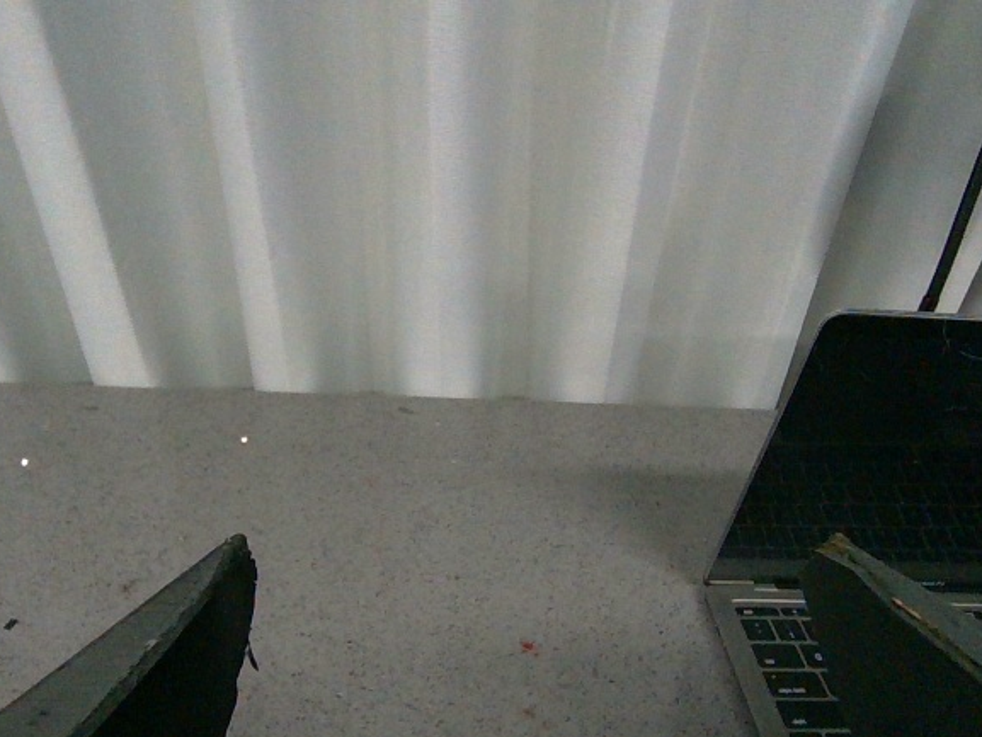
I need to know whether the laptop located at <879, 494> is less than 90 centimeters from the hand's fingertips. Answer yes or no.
Yes.

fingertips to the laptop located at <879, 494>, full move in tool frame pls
22.5 centimeters to the right; 15.8 centimeters down; 23.1 centimeters forward.

